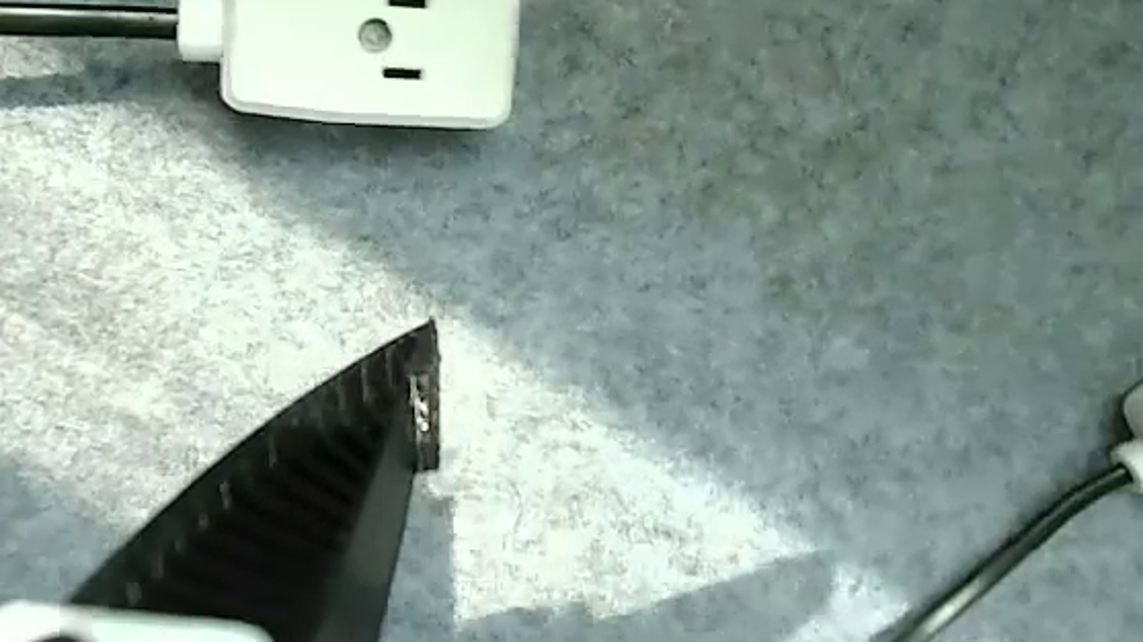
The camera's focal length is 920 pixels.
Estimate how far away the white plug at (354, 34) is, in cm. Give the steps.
Physical size ≈ 5.6 cm
Edges: (180, 22), (515, 45)
Apparent size = √((515 − 180)² + (45 − 22)²) = 336 px
Depth = focal length × physical size / apparent size = 920 × 5.6 / 336 = 15.3 cm
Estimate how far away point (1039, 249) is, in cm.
19.9
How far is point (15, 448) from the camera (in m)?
0.184
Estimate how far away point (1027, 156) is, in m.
0.195
